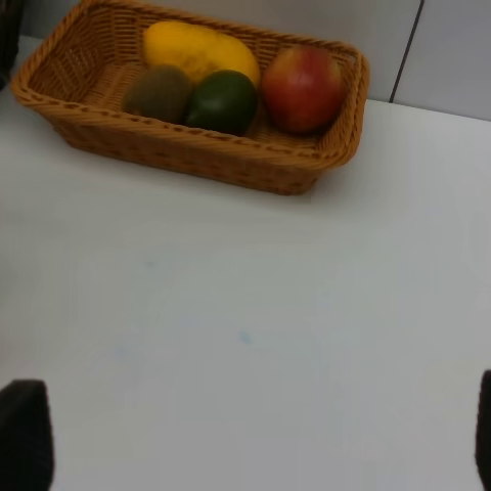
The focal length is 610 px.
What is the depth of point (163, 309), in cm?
46.3
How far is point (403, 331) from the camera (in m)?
0.471
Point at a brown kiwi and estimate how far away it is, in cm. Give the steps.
Pixel: (160, 92)
Endpoints: (132, 84), (187, 100)
Span in pixels = sqrt((187 - 132)^2 + (100 - 84)^2) = 57 px
Real span: about 5.2 cm
Depth = focal length * real span / span in pixels = 610 * 5.2 / 57 = 55.6 cm
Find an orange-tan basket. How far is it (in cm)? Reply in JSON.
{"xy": [76, 79], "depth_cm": 61.0}
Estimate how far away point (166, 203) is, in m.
0.542
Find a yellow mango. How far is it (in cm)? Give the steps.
Pixel: (198, 50)
Endpoints: (143, 43), (258, 66)
Span in pixels = sqrt((258 - 143)^2 + (66 - 43)^2) = 117 px
Real span: about 11.7 cm
Depth = focal length * real span / span in pixels = 610 * 11.7 / 117 = 61.0 cm
